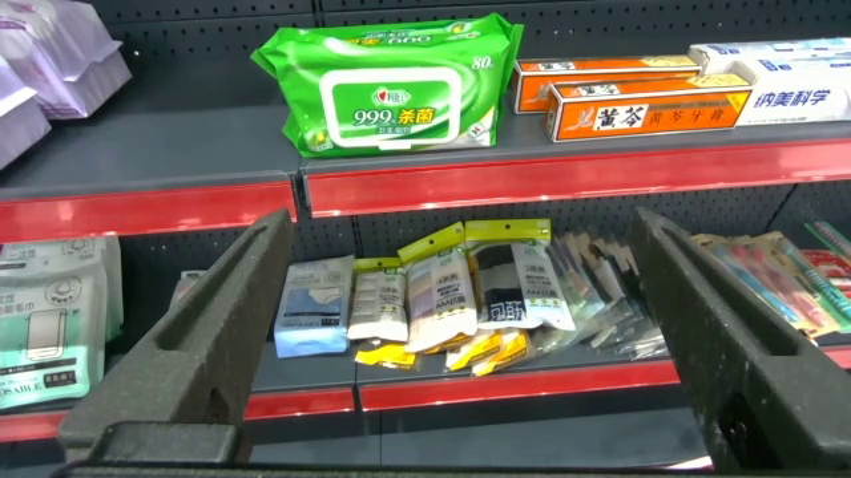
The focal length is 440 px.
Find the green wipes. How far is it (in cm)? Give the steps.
Location: (387, 86)
Edge pixels: (283, 94), (506, 79)
Apparent span = sqrt((506 - 283)**2 + (94 - 79)**2) = 224 px
Physical span ~ 18.4 cm
Depth = focal length * physical span / apparent span = 440 * 18.4 / 224 = 36.1 cm
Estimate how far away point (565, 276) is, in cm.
76.5
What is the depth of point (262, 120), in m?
0.477
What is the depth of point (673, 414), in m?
1.031
